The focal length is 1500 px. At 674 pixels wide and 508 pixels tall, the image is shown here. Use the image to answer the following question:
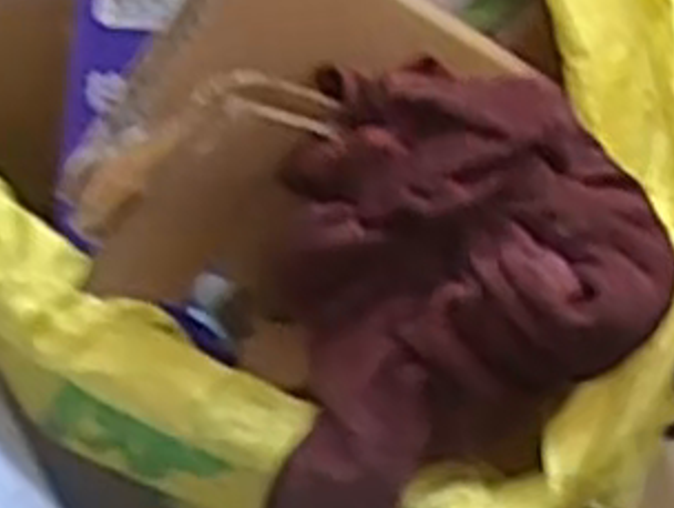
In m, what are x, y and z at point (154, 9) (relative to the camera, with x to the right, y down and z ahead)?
(-0.079, -0.106, 0.653)

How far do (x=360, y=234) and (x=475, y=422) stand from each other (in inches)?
3.24

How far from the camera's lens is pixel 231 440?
0.58 metres

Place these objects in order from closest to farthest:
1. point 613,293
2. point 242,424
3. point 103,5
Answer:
1. point 613,293
2. point 242,424
3. point 103,5

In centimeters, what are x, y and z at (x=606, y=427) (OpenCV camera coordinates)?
(10.1, 6.5, 55.8)

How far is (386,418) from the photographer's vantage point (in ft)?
1.79

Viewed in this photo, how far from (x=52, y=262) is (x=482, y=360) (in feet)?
0.63

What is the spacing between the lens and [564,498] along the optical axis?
0.54m

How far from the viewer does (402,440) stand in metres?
0.55

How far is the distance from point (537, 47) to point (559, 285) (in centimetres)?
17.5

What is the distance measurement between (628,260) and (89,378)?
0.722ft

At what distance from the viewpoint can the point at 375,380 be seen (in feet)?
1.79

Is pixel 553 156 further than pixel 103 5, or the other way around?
pixel 103 5

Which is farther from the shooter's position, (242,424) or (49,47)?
(49,47)

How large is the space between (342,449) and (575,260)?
108 millimetres

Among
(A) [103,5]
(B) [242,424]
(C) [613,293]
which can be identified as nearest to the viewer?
(C) [613,293]

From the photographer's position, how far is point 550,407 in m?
0.57

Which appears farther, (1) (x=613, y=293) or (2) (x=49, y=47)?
(2) (x=49, y=47)

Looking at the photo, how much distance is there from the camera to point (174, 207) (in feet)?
1.83

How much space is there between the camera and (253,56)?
0.58m

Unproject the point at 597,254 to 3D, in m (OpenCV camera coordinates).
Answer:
(0.094, 0.000, 0.539)

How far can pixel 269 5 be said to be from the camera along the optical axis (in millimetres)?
564

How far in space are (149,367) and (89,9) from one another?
16.0 centimetres
